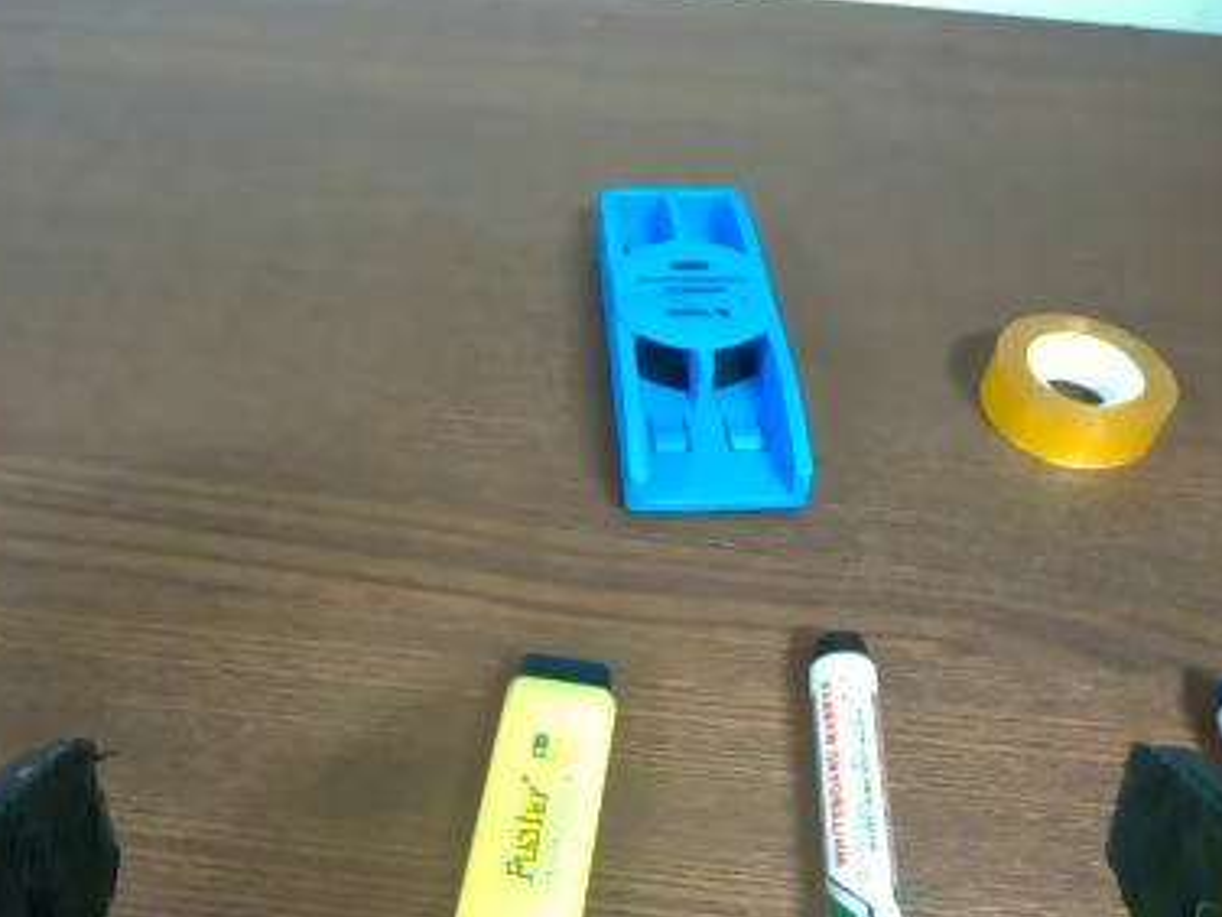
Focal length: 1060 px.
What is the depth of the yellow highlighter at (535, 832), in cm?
23.0
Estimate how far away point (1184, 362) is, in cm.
37.0
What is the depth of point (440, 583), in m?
0.284
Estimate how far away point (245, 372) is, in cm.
34.0
